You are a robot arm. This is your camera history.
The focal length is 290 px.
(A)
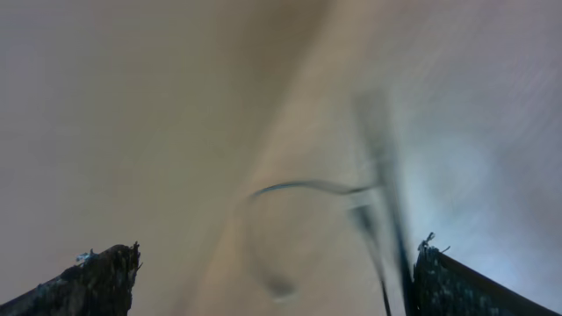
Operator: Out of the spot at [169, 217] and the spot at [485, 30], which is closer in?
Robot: The spot at [485, 30].
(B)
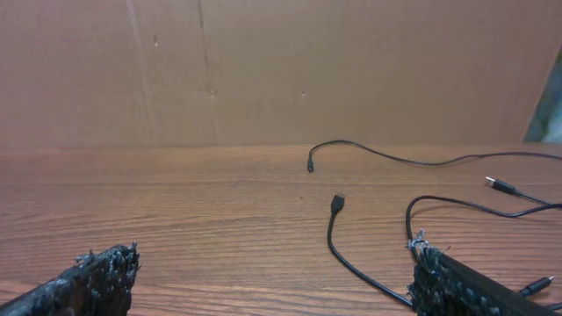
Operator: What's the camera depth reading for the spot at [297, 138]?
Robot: 63.8 centimeters.
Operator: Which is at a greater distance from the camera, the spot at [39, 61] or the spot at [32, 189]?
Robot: The spot at [39, 61].
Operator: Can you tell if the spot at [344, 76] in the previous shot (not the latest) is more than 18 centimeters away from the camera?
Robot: Yes.
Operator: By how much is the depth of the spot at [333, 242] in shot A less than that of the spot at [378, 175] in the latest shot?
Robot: 14.5 centimeters.
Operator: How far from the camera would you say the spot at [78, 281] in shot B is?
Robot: 6.8 centimeters.
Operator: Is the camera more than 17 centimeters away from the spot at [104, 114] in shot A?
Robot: Yes.
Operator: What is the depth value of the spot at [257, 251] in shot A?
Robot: 43.8 centimeters.
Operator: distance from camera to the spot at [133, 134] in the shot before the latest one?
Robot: 31.3 centimeters.
